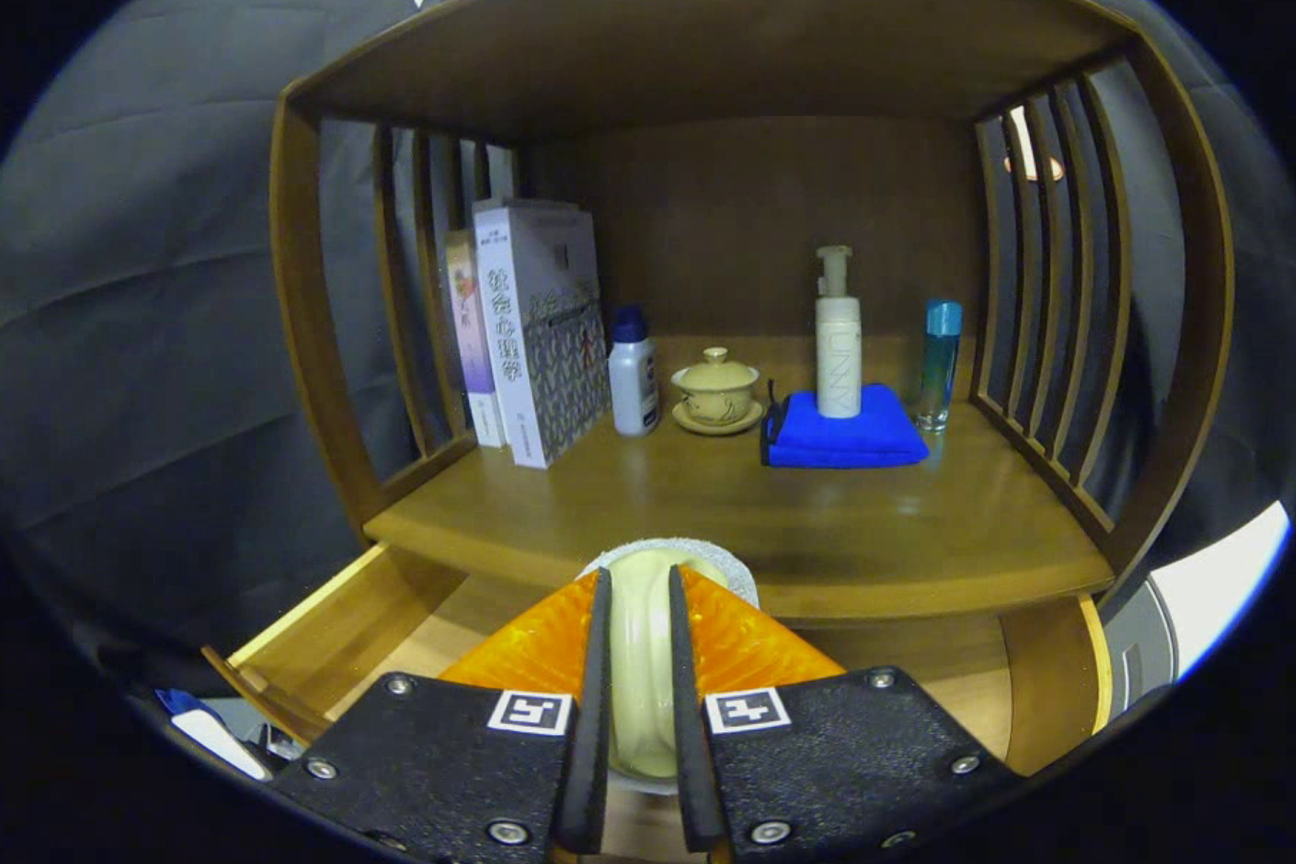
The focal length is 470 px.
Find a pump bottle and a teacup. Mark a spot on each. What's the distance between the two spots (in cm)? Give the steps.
Pump bottle: at (837, 335), depth ≈ 40.9 cm
Teacup: at (717, 392), depth ≈ 41.6 cm
Gap across the image ≈ 13.0 cm
Depth gap = 41.6 - 40.9 = 0.7 cm
Total distance = √(gap across the image² + depth gap²) = √(13.0² + 0.7²) = 13.0 cm
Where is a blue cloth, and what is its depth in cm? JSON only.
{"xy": [844, 434], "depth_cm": 37.4}
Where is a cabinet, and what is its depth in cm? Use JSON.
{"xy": [708, 27], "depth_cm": 21.9}
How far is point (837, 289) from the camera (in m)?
0.417
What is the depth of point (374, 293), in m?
0.832
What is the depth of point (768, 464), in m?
0.372
